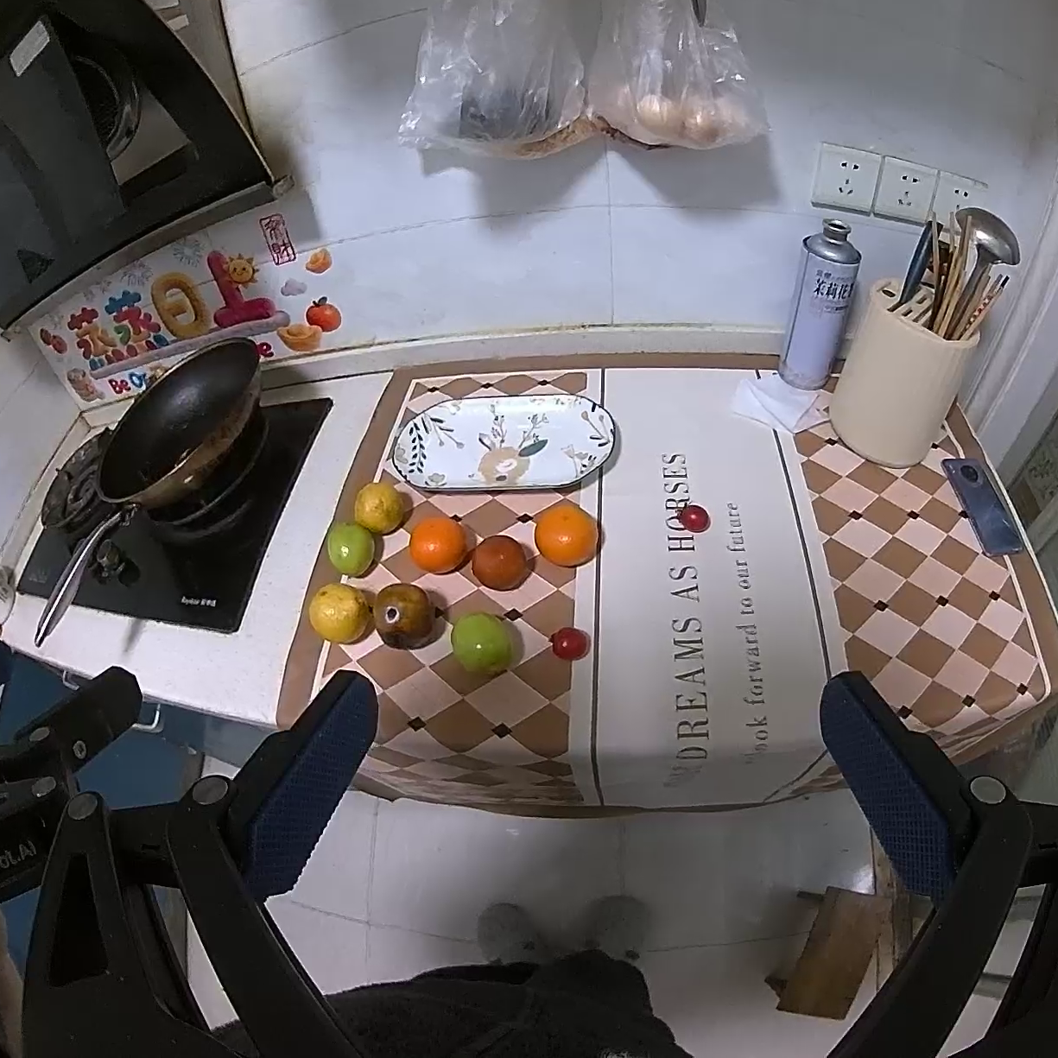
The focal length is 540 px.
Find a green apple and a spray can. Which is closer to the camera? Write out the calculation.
Green apple: at (484, 646), depth ≈ 46.7 cm
Spray can: at (825, 288), depth ≈ 58.7 cm
Compare the depths: 46.7 < 58.7
Answer: green apple
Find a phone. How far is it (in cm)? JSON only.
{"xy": [969, 475], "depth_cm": 61.0}
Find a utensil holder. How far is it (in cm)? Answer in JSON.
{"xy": [902, 377], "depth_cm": 52.9}
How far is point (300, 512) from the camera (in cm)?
62.6
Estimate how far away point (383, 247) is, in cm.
63.2
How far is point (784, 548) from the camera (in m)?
0.56
